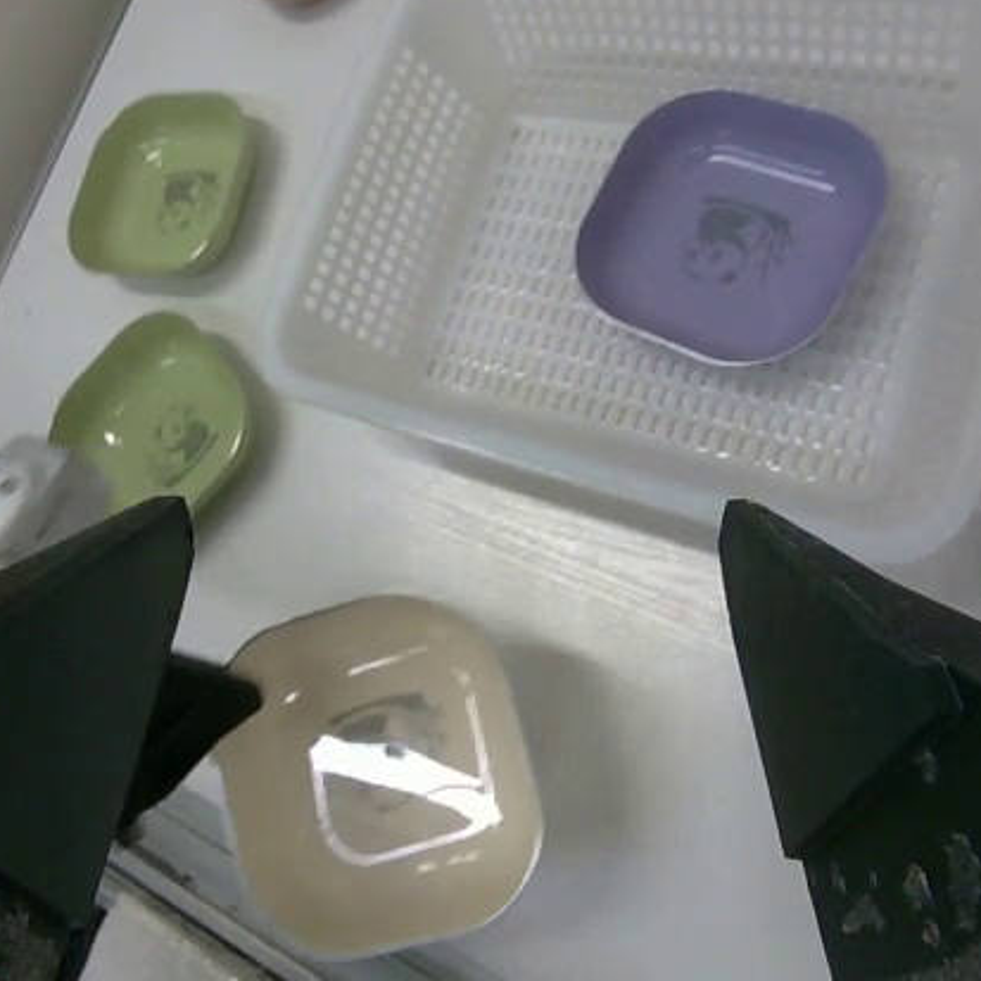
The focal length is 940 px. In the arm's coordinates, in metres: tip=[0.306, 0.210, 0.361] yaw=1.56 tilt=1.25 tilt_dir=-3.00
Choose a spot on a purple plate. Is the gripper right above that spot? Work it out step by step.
Purple plate: at (737, 207)
Where the gripper would land: (766, 669)
Gap right in the image ≈ 0.009 m (measured parallel to the ground, though from here the point appears left of the landing spot)
Gap up in the image ≈ 0.239 m
Image right, in the arm's axes = (cos(yaw), sin(yaw)) = (cos(1.56), sin(1.56)) = (0.011, 1.000)
Image up, in the arm's axes = (-sin(yaw), cos(yaw)) = (-1.000, 0.011)
Move = gap right × image right + gap up × image up = 0.009 × (0.011, 1.000) + 0.239 × (-1.000, 0.011) = (-0.239, 0.012) m
Target = tip + move = (0.306, 0.210) + (-0.239, 0.012) = (0.067, 0.222) m
Distance to move = √((-0.239)² + 0.012²) = 0.239 m
Lined up (within 0.02 m)? 0.239 ≥ 0.02, so no
